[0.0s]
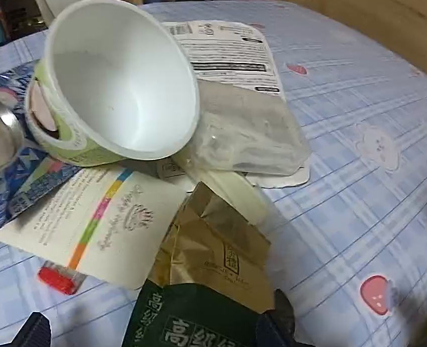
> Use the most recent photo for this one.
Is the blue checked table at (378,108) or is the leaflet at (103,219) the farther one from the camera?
It would be the blue checked table.
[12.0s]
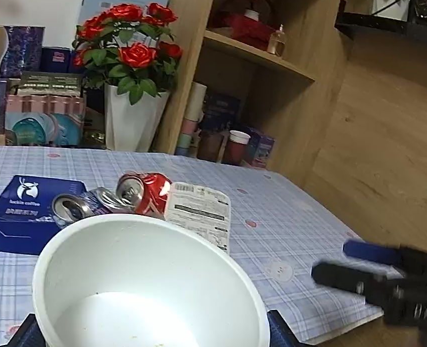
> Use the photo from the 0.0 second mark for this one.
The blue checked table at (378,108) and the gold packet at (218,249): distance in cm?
About 28.8cm apart.
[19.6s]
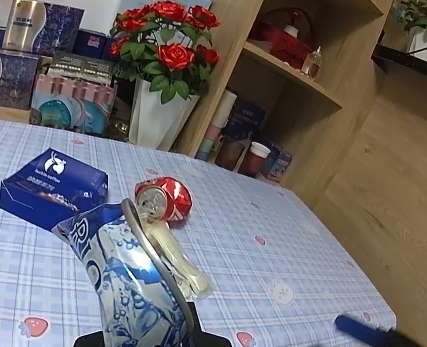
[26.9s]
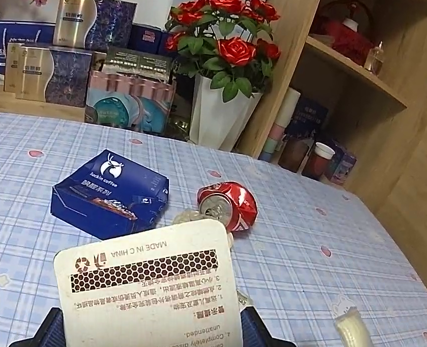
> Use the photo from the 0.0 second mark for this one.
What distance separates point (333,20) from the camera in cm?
61.6cm.
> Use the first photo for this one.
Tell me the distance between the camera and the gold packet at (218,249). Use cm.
Roughly 13.1cm.
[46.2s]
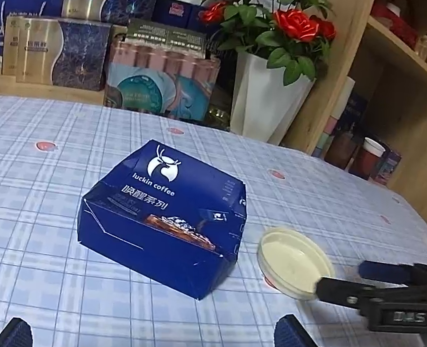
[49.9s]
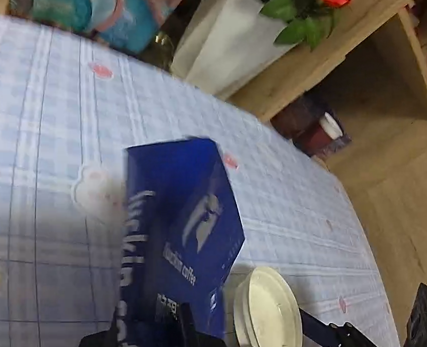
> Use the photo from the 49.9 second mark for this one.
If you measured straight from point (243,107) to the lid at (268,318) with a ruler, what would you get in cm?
roughly 41.3cm
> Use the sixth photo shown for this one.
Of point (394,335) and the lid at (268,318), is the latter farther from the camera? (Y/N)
N.
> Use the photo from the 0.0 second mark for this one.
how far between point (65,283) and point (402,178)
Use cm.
It's about 26.5cm.
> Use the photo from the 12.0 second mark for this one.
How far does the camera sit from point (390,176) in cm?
I'd say 80.9cm.
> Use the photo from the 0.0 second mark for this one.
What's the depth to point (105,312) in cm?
Roughly 12.9cm.
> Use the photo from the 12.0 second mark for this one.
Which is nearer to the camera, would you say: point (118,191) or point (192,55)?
Point (118,191) is the nearer one.
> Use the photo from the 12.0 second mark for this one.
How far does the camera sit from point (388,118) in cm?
About 82.8cm.
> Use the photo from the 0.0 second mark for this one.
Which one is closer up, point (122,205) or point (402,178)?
Point (122,205) is in front.
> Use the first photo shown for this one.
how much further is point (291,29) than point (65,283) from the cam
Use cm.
Point (291,29) is 34.8cm farther back.
